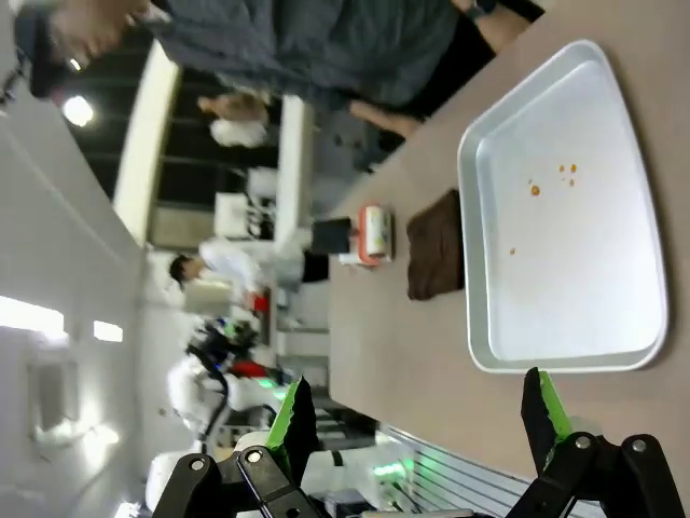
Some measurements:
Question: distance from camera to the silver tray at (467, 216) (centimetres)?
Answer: I'd say 55.0 centimetres.

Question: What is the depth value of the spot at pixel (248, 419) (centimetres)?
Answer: Somewhere near 291.0 centimetres.

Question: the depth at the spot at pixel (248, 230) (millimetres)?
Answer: Approximately 5209 millimetres.

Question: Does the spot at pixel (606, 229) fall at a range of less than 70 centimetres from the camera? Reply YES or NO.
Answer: YES

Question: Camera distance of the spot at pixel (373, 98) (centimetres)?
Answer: About 76.1 centimetres from the camera.

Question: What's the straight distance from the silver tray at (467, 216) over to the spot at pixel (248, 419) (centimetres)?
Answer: Estimated: 281.9 centimetres.

